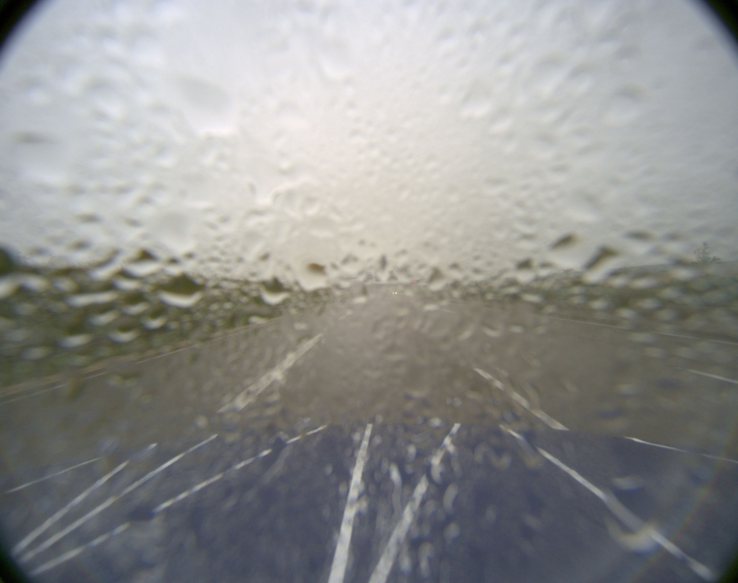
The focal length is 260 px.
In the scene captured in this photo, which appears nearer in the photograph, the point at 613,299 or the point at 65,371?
the point at 65,371

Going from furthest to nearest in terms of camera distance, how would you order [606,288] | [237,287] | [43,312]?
[237,287]
[606,288]
[43,312]

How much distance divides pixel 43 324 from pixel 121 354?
433cm

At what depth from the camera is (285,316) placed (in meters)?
20.2

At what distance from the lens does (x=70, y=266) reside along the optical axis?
12115 mm

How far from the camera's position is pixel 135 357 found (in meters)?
7.63

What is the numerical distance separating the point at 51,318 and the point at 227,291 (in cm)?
1200

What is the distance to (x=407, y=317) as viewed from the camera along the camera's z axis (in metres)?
15.6

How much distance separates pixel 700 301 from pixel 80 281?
24.3 metres

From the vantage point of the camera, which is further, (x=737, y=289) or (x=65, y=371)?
(x=737, y=289)

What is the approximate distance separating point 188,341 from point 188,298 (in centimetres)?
836

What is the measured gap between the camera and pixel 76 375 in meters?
5.88

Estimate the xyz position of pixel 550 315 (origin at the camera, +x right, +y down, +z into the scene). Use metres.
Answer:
(10.47, 1.22, 15.07)

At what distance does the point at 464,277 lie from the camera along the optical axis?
297cm

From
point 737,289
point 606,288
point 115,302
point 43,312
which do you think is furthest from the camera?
point 606,288

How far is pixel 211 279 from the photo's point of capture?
22772 mm

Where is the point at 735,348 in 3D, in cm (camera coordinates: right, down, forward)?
(927, 137, 659)

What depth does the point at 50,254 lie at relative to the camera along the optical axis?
11.6 m

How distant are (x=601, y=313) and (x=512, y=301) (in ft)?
25.7

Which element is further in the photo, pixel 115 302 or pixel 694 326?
pixel 115 302

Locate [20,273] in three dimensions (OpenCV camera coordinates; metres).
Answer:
(-13.57, -0.78, 10.04)

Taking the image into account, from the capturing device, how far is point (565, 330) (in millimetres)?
9795

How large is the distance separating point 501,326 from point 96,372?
508 inches
